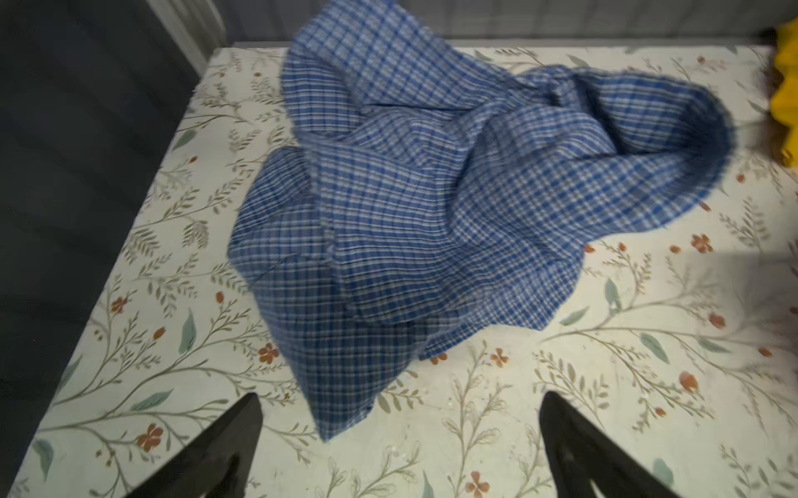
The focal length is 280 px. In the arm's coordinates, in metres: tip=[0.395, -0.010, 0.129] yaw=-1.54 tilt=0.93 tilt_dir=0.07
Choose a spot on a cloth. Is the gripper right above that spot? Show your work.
Cloth: pixel (414, 230)
Where the gripper would land: (405, 403)
Gap right in the picture ≈ 0.009 m
Gap up in the picture ≈ 0.098 m
Picture right, in the arm's axes = (cos(yaw), sin(yaw)) = (cos(-1.54), sin(-1.54)) = (0.031, -1.000)
Picture up, in the arm's axes = (-sin(yaw), cos(yaw)) = (1.000, 0.031)
Move = gap right × picture right + gap up × picture up = 0.009 × (0.031, -1.000) + 0.098 × (1.000, 0.031) = (0.098, -0.006) m
Goal = tip + move = (0.395, -0.010) + (0.098, -0.006) = (0.493, -0.016) m
Distance to move = √(0.098² + (-0.006)²) = 0.098 m
Lined up (within 0.02 m)? 0.098 ≥ 0.02, so no
